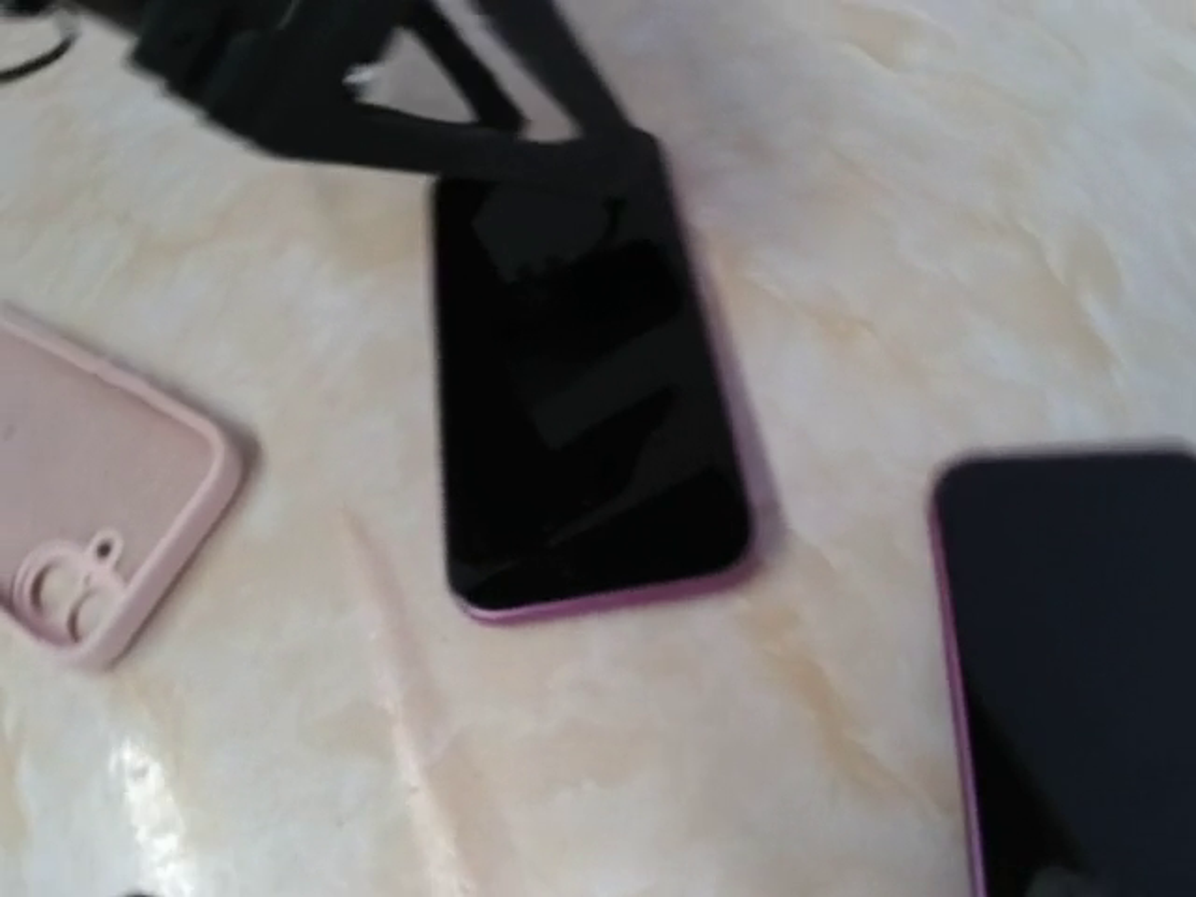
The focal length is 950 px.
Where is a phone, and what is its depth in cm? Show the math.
Position in the image: (595, 484)
Endpoints: (440, 403), (714, 374)
Size in pixels = √((714 − 440)² + (403 − 374)²) = 276 px
Physical size ≈ 6.9 cm
Depth = focal length × physical size ÷ size in pixels = 950 × 6.9 ÷ 276 = 23.8 cm
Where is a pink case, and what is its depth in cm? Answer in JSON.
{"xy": [118, 477], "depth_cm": 25.3}
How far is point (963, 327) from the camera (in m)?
0.23
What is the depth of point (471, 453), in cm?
23.0
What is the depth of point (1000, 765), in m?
0.18
